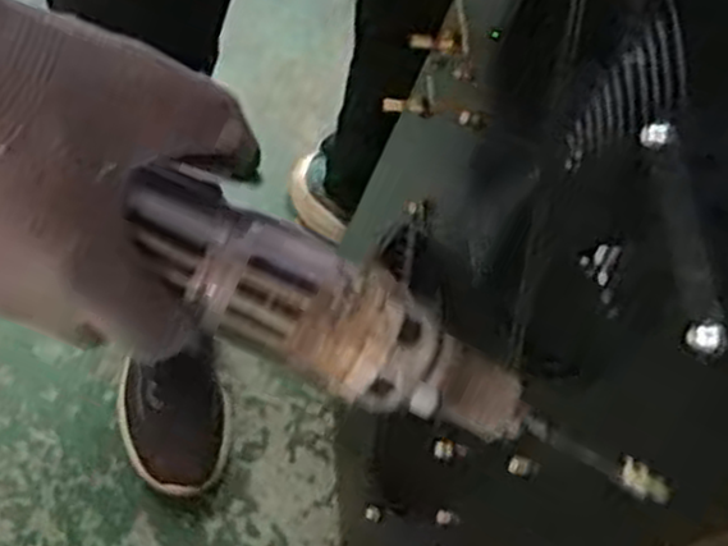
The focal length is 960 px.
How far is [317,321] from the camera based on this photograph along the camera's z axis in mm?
292

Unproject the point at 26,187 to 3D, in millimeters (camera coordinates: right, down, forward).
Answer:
(-88, -23, 241)

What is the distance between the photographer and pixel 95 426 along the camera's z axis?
3.127ft

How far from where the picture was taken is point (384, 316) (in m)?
0.295

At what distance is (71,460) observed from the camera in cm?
93.1

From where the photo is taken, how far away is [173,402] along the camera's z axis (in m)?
0.938

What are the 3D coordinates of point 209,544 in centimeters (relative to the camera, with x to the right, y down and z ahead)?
(-15.0, 26.2, 92.8)

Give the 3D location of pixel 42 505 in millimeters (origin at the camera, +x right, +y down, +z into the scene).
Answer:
(-312, 230, 904)

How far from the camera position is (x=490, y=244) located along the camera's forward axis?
21.18 inches

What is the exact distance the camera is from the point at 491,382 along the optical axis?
0.311 meters

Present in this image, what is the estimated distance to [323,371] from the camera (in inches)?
11.65

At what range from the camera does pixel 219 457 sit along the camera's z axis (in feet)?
3.087
